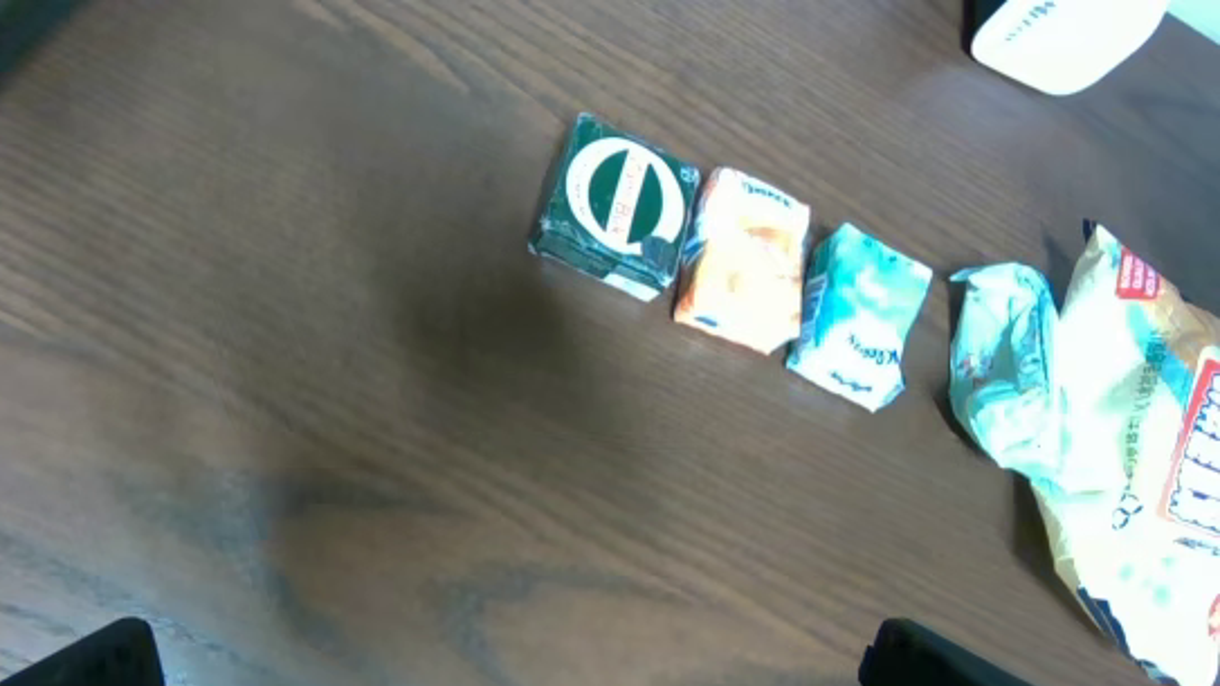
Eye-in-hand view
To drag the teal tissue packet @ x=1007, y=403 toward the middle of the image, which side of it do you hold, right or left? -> left
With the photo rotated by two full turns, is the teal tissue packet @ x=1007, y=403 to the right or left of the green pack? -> right
